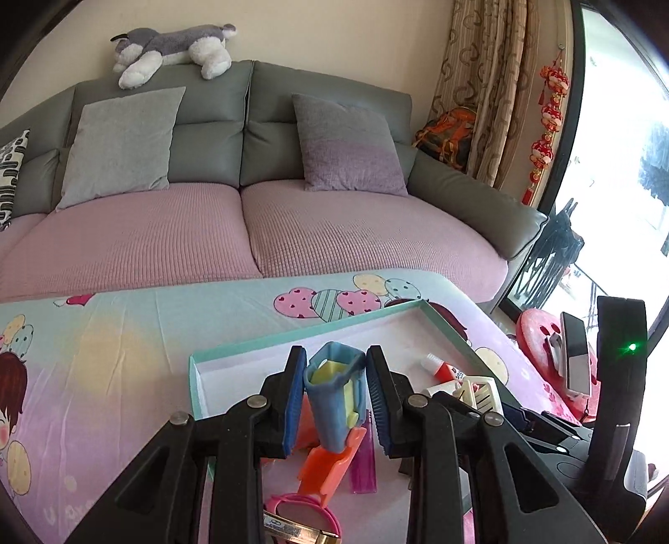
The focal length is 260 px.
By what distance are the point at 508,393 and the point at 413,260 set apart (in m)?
0.368

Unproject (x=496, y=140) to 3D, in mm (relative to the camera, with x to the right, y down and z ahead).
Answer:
(774, -702, 891)

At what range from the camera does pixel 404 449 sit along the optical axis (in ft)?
0.215

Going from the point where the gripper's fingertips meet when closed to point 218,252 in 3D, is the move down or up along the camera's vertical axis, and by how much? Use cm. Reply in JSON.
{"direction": "up", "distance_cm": 9.8}

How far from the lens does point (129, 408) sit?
6.50 inches

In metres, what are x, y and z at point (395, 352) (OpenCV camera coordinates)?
(0.073, 0.076, 0.290)

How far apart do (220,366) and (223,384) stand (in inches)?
0.71

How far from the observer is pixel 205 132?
682 mm

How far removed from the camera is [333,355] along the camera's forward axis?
0.117 meters

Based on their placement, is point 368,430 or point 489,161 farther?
point 489,161

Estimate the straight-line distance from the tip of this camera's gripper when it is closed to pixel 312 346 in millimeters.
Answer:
148

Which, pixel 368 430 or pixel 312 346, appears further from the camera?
pixel 312 346

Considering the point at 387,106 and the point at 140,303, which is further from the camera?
the point at 387,106

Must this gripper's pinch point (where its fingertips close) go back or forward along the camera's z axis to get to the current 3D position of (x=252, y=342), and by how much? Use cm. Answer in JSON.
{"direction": "forward", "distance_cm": 10.4}

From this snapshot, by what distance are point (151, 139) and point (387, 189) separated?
0.808 m

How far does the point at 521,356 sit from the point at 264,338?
0.379 metres

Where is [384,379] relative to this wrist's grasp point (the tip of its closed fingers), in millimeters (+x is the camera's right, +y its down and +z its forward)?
(20, 0, -39)

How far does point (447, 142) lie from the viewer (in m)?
1.080

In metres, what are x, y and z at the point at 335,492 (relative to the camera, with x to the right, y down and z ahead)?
(0.001, 0.163, 0.157)

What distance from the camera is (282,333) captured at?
0.249 m

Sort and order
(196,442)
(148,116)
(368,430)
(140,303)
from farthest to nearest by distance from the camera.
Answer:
(148,116)
(140,303)
(368,430)
(196,442)

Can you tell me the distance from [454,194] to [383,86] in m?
0.790

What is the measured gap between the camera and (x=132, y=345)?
216 millimetres

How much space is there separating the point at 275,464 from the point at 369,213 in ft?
1.986

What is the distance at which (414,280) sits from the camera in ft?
1.418

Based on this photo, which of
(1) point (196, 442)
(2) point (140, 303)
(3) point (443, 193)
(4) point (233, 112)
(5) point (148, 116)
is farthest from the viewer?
(3) point (443, 193)

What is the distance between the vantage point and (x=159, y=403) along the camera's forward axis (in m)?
0.182
